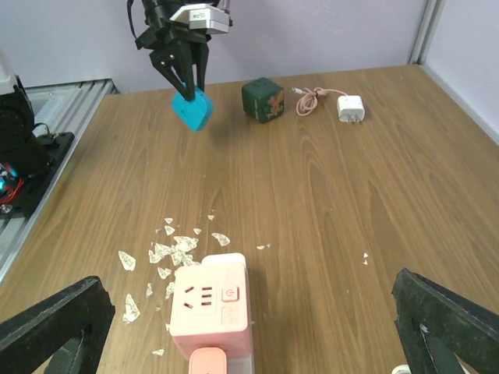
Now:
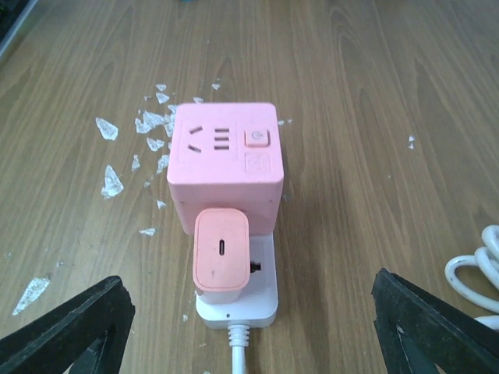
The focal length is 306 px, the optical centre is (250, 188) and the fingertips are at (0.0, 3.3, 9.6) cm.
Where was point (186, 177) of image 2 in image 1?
[182, 329]
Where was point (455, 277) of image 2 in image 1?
out of view
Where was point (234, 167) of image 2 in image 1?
[214, 320]
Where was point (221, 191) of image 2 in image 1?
[206, 337]
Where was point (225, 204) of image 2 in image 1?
[210, 344]
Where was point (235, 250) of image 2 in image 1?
out of view
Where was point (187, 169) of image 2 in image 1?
[183, 323]
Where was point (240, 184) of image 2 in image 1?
[218, 333]
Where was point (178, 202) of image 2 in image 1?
[177, 344]
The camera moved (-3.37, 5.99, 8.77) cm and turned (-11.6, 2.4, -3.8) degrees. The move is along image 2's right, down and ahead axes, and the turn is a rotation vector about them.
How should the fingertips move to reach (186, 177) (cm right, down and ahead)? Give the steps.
In image 1: (182, 329)
Lens distortion: small
With the camera's turn undone = (182, 329) rotated by (11.6, -2.4, 3.8) degrees = (167, 256)
Shift in y = 256 - 177 = 79 px
Pixels from centre = 256 - 188 = 68 px
Depth = (focal length · move down - pixels from centre · move ahead) / shift = (306 · 5.99 - 68 · 8.77) / 79 = (1832.94 - 596.36) / 79 = 1236.58 / 79 = 15.7 cm
Right of the camera = (x - centre x) · depth / focal length = (186 - 250) · 15.7 / 306 = -3.3 cm
Down from the camera = (y - centre y) · depth / focal length = (177 - 188) · 15.7 / 306 = -0.6 cm
From the fingertips = (right, down, depth) - fingertips = (-3.3, -0.6, 15.7) - (0.0, 3.3, 9.6) = (-3.3, -3.9, 6.1) cm
Would the fingertips close on that exact spot? no
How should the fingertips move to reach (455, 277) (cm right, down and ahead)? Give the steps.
In image 1: out of view, so can't triangulate
Depth ≈ 20.9 cm
Right of the camera ≈ 14.2 cm
Down from the camera ≈ 6.2 cm
From the fingertips = (right, down, depth) - fingertips = (14.2, 6.2, 20.9) - (0.0, 3.3, 9.6) = (14.2, 2.9, 11.3) cm
Would the fingertips close on that exact spot? no
